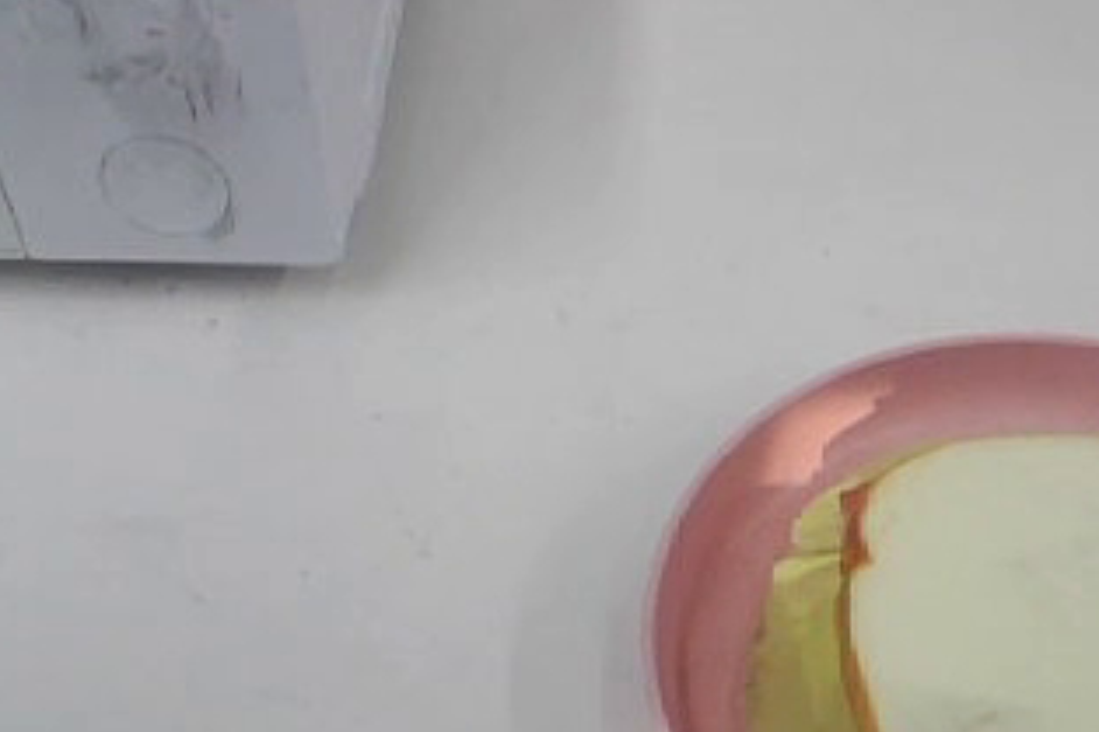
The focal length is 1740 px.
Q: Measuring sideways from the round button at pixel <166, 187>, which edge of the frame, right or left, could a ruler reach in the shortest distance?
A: left
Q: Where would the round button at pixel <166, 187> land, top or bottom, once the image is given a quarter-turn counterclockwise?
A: bottom
